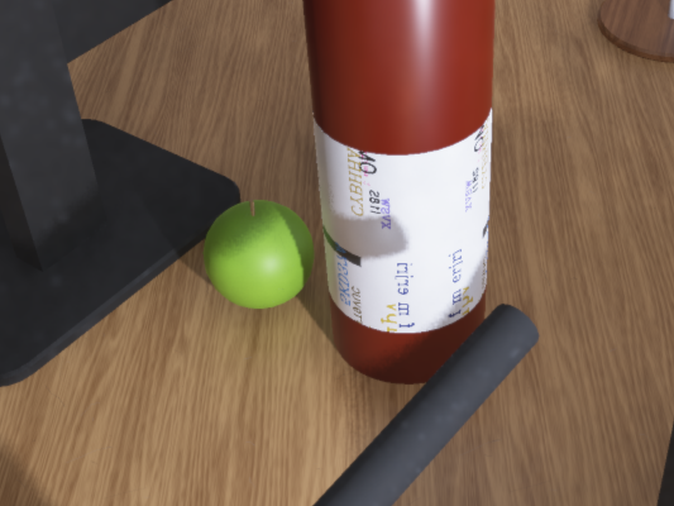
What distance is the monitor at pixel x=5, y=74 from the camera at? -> 0.631 m.
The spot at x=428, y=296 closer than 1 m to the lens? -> Yep.
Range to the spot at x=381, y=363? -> 0.627 m.
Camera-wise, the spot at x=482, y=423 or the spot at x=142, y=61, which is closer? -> The spot at x=482, y=423.
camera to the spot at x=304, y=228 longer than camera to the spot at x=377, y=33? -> Yep.
